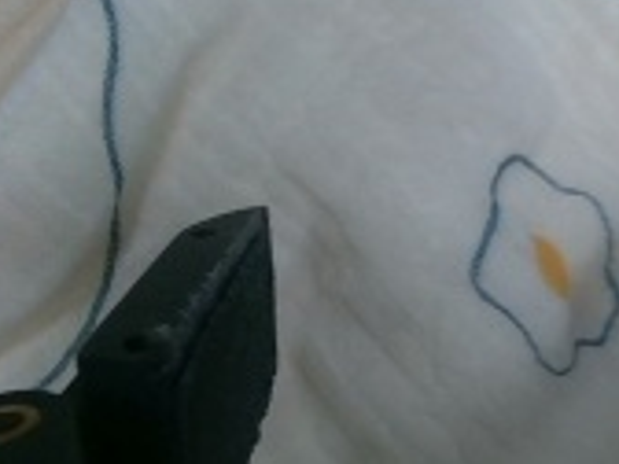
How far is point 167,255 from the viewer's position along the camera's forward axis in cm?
8.8

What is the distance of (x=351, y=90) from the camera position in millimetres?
132

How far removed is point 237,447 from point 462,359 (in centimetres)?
5.2

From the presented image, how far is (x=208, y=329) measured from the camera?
76 mm

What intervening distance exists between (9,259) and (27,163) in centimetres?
1.5

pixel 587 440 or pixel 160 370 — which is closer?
pixel 160 370

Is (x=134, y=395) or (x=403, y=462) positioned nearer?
(x=134, y=395)

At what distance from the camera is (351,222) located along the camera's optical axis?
0.130 metres

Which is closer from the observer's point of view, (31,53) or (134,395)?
(134,395)

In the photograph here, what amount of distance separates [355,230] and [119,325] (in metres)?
0.061

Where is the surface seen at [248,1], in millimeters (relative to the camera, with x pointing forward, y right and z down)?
(137, -10, -39)

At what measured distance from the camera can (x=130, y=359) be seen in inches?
2.68

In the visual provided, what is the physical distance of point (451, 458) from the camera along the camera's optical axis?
0.404ft

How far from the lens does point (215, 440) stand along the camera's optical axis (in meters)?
0.078

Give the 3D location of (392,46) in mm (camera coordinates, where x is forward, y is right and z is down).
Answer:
(133, 14, -31)

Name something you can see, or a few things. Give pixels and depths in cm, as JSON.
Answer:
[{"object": "cloth", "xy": [525, 141], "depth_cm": 12.9}]

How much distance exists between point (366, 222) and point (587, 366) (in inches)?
1.66

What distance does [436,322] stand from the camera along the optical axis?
0.127 metres
